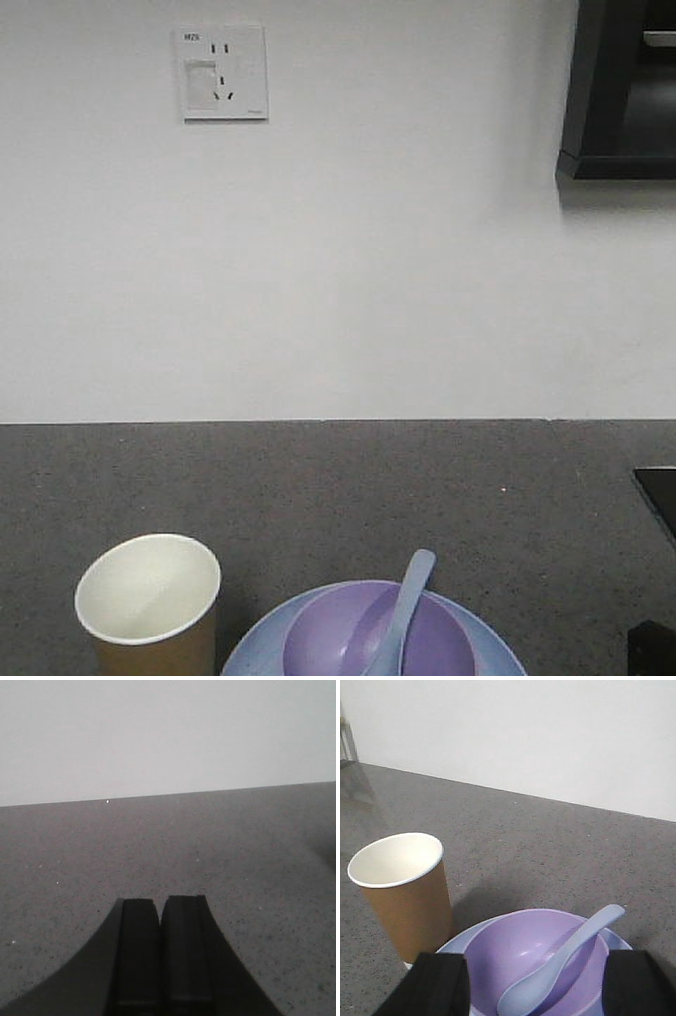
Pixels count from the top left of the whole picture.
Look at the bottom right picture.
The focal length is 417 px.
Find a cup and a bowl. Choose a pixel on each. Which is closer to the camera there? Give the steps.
Cup: pixel (404, 894), depth ≈ 37.5 cm
Bowl: pixel (515, 948), depth ≈ 42.4 cm
Compare the depths: 37.5 < 42.4
Closer to the camera: cup
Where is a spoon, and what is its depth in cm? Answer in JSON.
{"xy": [557, 958], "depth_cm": 38.5}
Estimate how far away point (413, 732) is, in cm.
87.2
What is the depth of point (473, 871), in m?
0.59
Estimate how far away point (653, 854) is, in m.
0.58
